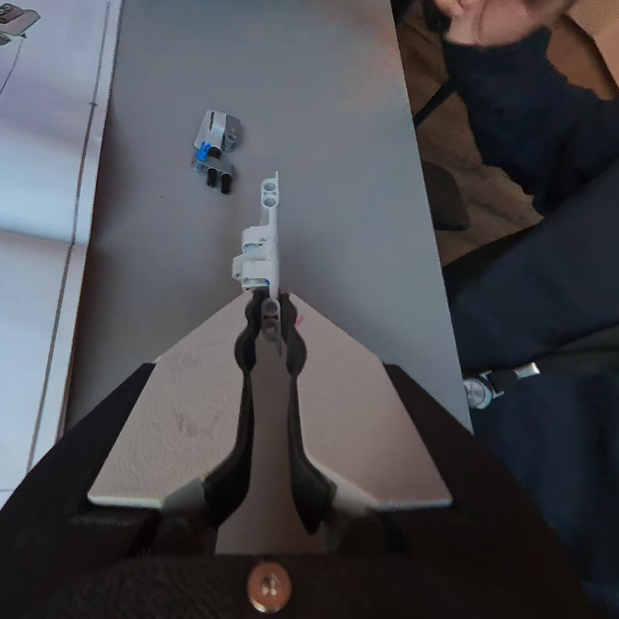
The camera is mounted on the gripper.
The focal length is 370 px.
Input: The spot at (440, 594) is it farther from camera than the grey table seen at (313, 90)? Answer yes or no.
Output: no
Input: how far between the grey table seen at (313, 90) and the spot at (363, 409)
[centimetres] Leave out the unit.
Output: 28.7
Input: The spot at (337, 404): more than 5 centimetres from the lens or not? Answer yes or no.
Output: yes
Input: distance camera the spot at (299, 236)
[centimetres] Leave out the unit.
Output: 22.4
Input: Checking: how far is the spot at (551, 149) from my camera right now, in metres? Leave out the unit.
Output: 0.408
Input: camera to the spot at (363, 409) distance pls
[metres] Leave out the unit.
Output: 0.083
